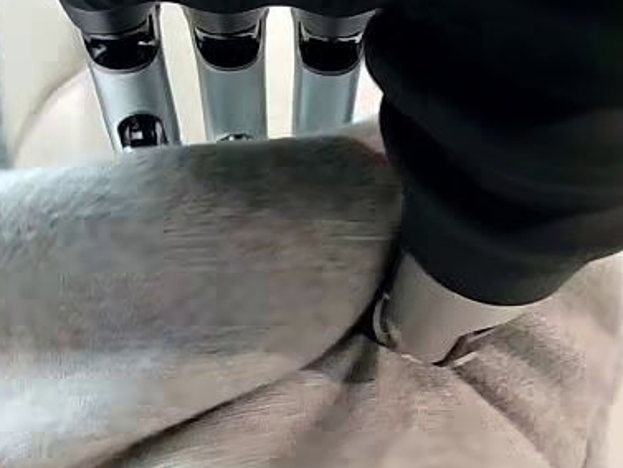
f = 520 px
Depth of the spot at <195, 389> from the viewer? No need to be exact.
7 cm

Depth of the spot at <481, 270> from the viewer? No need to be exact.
7 cm

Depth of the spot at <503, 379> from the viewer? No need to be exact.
9 cm

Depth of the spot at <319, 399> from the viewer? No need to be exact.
8 cm

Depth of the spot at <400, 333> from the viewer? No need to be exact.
9 cm

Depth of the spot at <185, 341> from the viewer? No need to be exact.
7 cm

